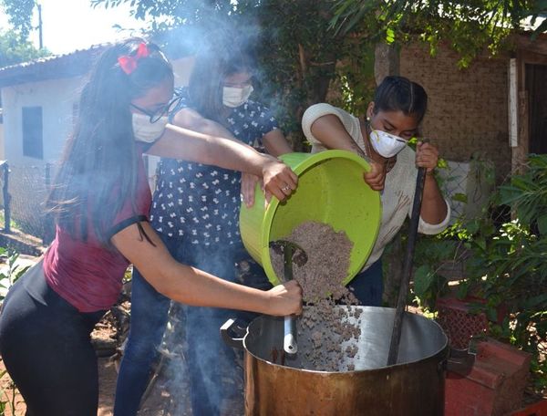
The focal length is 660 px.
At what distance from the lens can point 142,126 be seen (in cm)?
222

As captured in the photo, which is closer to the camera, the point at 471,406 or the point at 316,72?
the point at 471,406

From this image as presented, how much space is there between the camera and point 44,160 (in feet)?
44.9

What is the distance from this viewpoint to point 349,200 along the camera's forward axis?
2812 mm

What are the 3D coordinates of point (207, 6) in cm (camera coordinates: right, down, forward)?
(-54, -164, 537)

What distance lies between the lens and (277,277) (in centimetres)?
250

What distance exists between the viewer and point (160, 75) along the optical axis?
2.16 meters

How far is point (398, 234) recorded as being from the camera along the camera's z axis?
15.8 ft

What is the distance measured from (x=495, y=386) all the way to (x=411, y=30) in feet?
15.2

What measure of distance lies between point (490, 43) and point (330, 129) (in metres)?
5.88

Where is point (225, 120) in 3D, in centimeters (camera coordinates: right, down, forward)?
(-21, -39, 293)

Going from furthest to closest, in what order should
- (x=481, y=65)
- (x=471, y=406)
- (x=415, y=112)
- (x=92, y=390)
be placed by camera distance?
(x=481, y=65)
(x=471, y=406)
(x=415, y=112)
(x=92, y=390)

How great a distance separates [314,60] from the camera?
5.64 m

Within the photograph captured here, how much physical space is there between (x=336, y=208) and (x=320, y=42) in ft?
9.85

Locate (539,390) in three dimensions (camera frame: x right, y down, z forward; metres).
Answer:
(1.67, 1.15, 4.15)

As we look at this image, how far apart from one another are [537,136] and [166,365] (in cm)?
790

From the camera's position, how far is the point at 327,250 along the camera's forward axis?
2691 mm

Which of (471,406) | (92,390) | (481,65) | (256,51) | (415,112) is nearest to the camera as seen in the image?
(92,390)

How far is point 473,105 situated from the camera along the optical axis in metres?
10.2

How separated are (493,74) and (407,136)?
27.4ft

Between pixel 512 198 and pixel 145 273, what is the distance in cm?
208

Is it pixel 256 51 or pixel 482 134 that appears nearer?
pixel 256 51

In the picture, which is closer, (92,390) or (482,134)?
(92,390)
